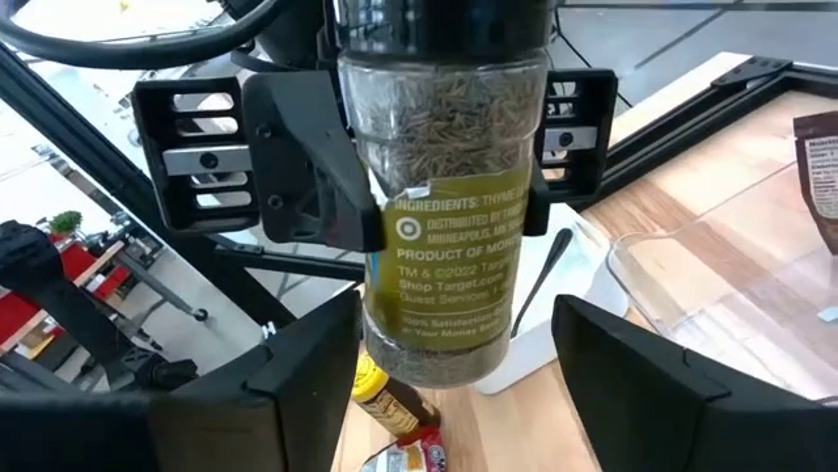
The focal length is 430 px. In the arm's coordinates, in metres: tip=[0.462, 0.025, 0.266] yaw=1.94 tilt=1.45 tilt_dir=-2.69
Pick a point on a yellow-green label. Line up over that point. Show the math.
Yellow-green label: pixel (440, 275)
Where the gripper would land: (459, 310)
Error right in the image ≈ 0.004 m
Error up in the image ≈ -0.007 m (as if seen from straight overhead; perspective puts the point's pixel above the landing spot)
Image right, in the arm's axes = (cos(yaw), sin(yaw)) = (cos(1.94), sin(1.94)) = (-0.361, 0.933)
Image up, in the arm's axes = (-sin(yaw), cos(yaw)) = (-0.933, -0.361)
Move = error right · image right + error up · image up = 0.004 · (-0.361, 0.933) + (-0.007) · (-0.933, -0.361) = (0.005, 0.006) m
Target = tip + move = (0.462, 0.025) + (0.005, 0.006) = (0.467, 0.031) m
Distance to move = √(0.005² + 0.006²) = 0.008 m
Lined up before the move (within 0.02 m)? 0.008 < 0.02, so yes
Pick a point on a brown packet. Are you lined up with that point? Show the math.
Brown packet: pixel (816, 126)
Where the gripper would land: (459, 310)
Error right in the image ≈ 0.216 m
Error up in the image ≈ 0.207 m
Image right, in the arm's axes = (cos(yaw), sin(yaw)) = (cos(1.94), sin(1.94)) = (-0.361, 0.933)
Image up, in the arm's axes = (-sin(yaw), cos(yaw)) = (-0.933, -0.361)
Move = error right · image right + error up · image up = 0.216 · (-0.361, 0.933) + 0.207 · (-0.933, -0.361) = (-0.271, 0.127) m
Target = tip + move = (0.462, 0.025) + (-0.271, 0.127) = (0.191, 0.152) m
Distance to move = √((-0.271)² + 0.127²) = 0.299 m
Lined up (within 0.02 m)? 0.299 ≥ 0.02, so no
